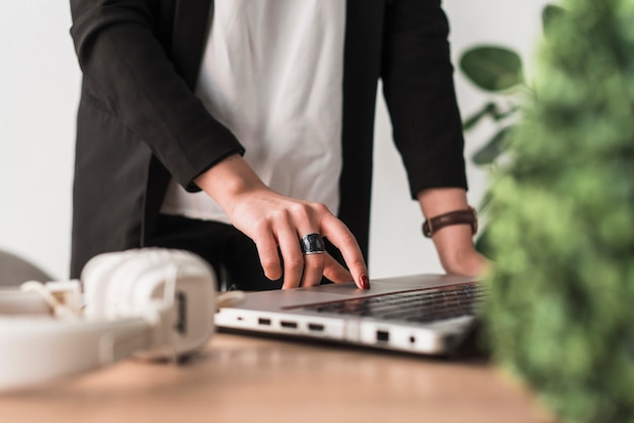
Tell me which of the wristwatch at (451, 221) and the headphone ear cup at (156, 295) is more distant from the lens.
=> It's the wristwatch.
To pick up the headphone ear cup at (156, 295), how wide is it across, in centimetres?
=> I'd put it at 8.5 centimetres.
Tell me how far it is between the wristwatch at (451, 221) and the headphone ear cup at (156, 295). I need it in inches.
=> Around 29.7 inches, point to point.
